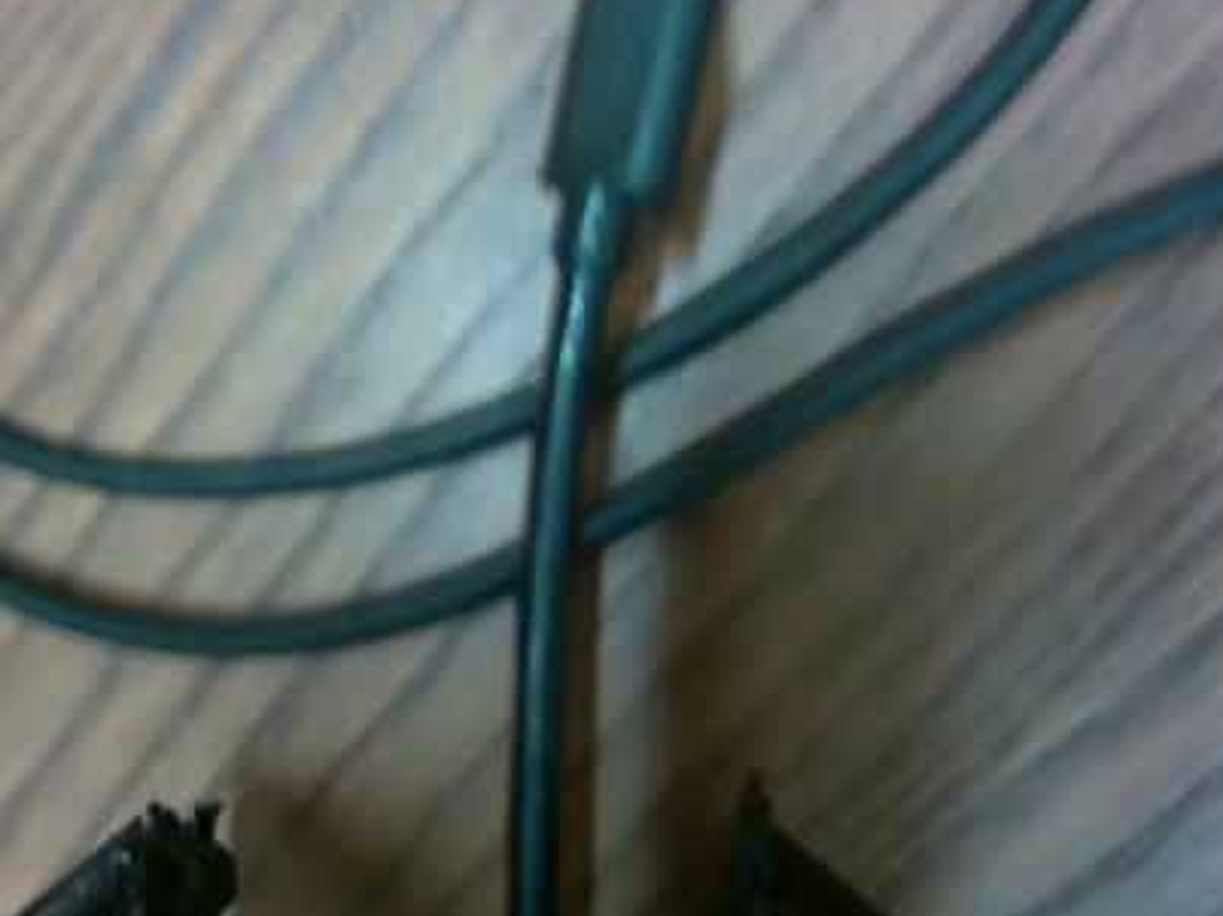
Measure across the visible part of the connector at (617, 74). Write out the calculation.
Physical size ≈ 1.2 cm
Endpoints: (566, 63), (696, 92)
Size in pixels = sqrt((696 - 566)^2 + (92 - 63)^2) = 133 px
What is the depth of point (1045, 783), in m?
0.091
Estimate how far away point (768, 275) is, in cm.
9.3
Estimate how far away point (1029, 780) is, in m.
0.091
